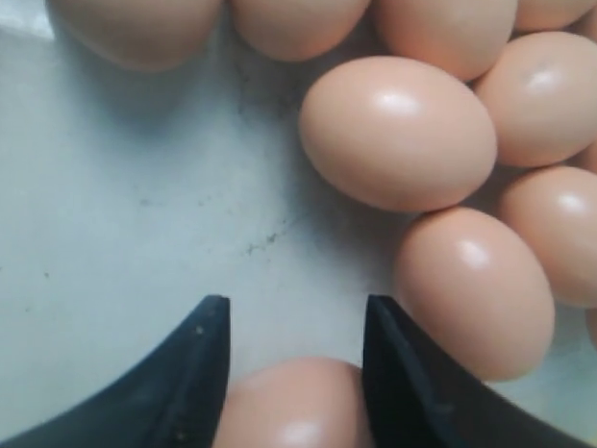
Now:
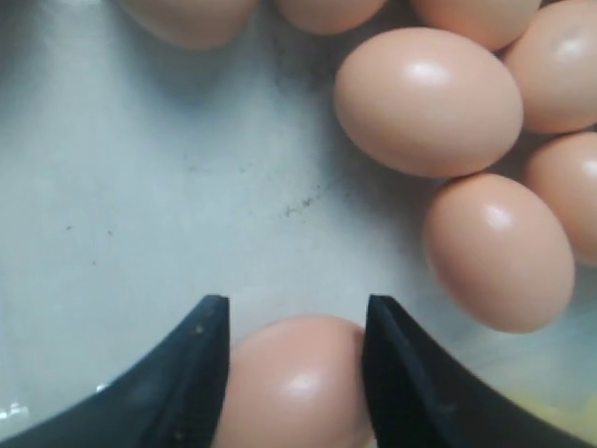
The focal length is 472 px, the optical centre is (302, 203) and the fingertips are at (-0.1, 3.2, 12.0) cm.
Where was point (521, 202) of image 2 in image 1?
[498, 237]
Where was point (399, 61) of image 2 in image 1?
[368, 89]
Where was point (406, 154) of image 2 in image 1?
[376, 187]
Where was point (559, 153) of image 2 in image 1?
[533, 187]
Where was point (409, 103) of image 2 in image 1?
[379, 133]
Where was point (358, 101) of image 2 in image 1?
[325, 130]
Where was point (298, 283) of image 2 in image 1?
[262, 328]
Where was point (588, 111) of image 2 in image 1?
[562, 145]
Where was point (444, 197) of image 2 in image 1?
[417, 232]
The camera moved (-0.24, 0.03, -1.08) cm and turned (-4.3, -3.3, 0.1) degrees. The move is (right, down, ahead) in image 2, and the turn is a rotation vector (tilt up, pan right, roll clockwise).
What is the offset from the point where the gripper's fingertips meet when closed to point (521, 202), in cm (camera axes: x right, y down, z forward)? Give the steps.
Same point in image 1: (498, 237)
Lens distortion: small
Without the rotation = (498, 237) rotated by (4.3, 3.3, -0.1) degrees = (530, 202)
Shift in x = 530 − 521 = 9 px, too small to triangulate
Depth by eye ≈ 13.6 cm
Right of the camera = (x − centre x) × depth ÷ focal length = (521 − 302) × 13.6 ÷ 472 = 6.3 cm
Down from the camera = (y − centre y) × depth ÷ focal length = (202 − 203) × 13.6 ÷ 472 = 0.0 cm
Offset = (right, down, depth) − fingertips = (6.3, 0.0, 13.6) − (-0.1, 3.2, 12.0) = (6.4, -3.2, 1.6) cm
If I closed now, would that point be between the fingertips? no
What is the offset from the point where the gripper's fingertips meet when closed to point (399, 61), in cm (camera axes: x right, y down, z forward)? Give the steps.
Same point in image 1: (368, 89)
Lens distortion: small
Without the rotation = (368, 89) rotated by (4.3, 3.3, -0.1) degrees = (397, 49)
Shift in y = 49 − 61 = -12 px
Pixels from centre = 49 − 203 = -154 px
Depth = (focal length × move down − pixels from centre × move ahead) ÷ shift = (472 × 0.03 − (-154) × (-1.08)) ÷ (-12) = (14.16 − 166.32) ÷ (-12) = -152.16 ÷ (-12) = 12.7 cm
Right of the camera = (x − centre x) × depth ÷ focal length = (399 − 302) × 12.7 ÷ 472 = 2.6 cm
Down from the camera = (y − centre y) × depth ÷ focal length = (61 − 203) × 12.7 ÷ 472 = -3.8 cm
Offset = (right, down, depth) − fingertips = (2.6, -3.8, 12.7) − (-0.1, 3.2, 12.0) = (2.7, -7.0, 0.7) cm
If I closed now, would that point be between the fingertips? no
